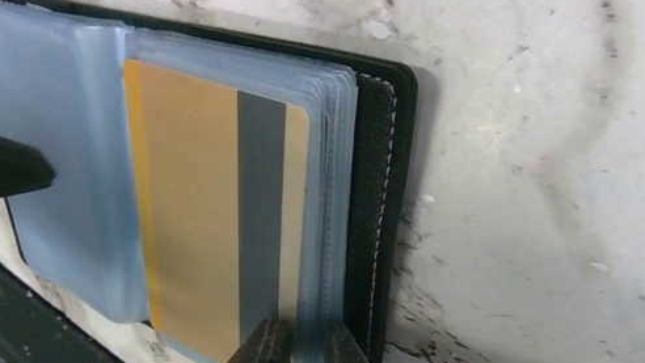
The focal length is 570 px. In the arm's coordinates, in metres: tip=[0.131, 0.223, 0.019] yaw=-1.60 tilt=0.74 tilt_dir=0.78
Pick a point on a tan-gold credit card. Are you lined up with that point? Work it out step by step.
Tan-gold credit card: pixel (218, 138)
Where the gripper would land if it went straight down: (307, 331)
Error right in the image ≈ -0.017 m
Error up in the image ≈ 0.050 m
Image right, in the arm's axes = (cos(yaw), sin(yaw)) = (cos(-1.60), sin(-1.60)) = (-0.029, -1.000)
Image up, in the arm's axes = (-sin(yaw), cos(yaw)) = (1.000, -0.029)
Move = error right × image right + error up × image up = -0.017 × (-0.029, -1.000) + 0.050 × (1.000, -0.029) = (0.050, 0.016) m
New position = tip + move = (0.131, 0.223) + (0.050, 0.016) = (0.181, 0.239) m
Distance to move = √(0.050² + 0.016²) = 0.052 m
Lined up (within 0.02 m)? 0.052 ≥ 0.02, so no
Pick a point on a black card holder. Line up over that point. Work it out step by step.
Black card holder: pixel (387, 80)
Where the gripper would land if it went straight down: (307, 331)
Error right in the image ≈ 0.022 m
Error up in the image ≈ 0.064 m
Image right, in the arm's axes = (cos(yaw), sin(yaw)) = (cos(-1.60), sin(-1.60)) = (-0.029, -1.000)
Image up, in the arm's axes = (-sin(yaw), cos(yaw)) = (1.000, -0.029)
Move = error right × image right + error up × image up = 0.022 × (-0.029, -1.000) + 0.064 × (1.000, -0.029) = (0.063, -0.024) m
New position = tip + move = (0.131, 0.223) + (0.063, -0.024) = (0.194, 0.199) m
Distance to move = √(0.063² + (-0.024)²) = 0.067 m
Lined up to begin with (within 0.02 m)? 0.067 ≥ 0.02, so no
